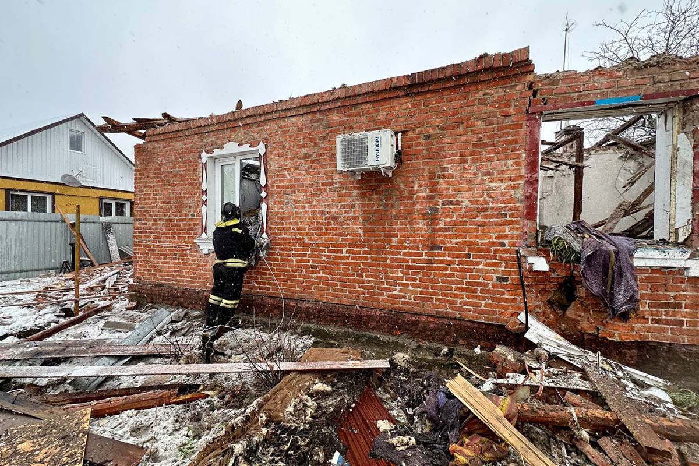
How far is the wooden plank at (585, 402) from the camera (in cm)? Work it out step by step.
Endpoints: (564, 395), (602, 409)
Physical size ~ 34.4 cm
Size in the image = sqrt((602 - 564)**2 + (409 - 395)**2) = 40 px
Focal length ~ 290 px
Distance from the camera = focal length * physical size / size in the image = 290 * 34.4 / 40 = 249.4 cm
